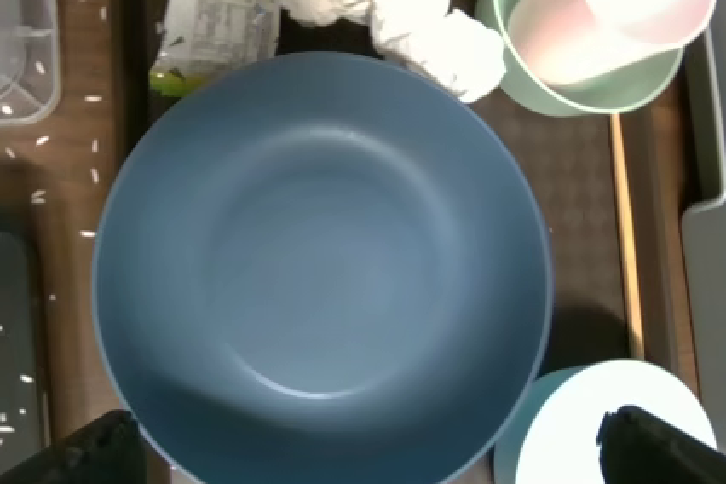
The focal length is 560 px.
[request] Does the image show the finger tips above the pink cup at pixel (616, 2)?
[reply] No.
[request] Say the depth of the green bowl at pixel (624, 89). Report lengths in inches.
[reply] About 11.7 inches from the camera.
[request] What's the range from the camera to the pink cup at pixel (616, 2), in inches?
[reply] Roughly 9.7 inches from the viewpoint.
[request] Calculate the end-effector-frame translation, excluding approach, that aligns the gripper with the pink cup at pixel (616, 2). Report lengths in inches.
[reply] Needs 4.4 inches right and 2.4 inches up to point at the pink cup at pixel (616, 2).
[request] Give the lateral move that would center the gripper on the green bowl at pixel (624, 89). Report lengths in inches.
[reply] Roughly 5.5 inches right.
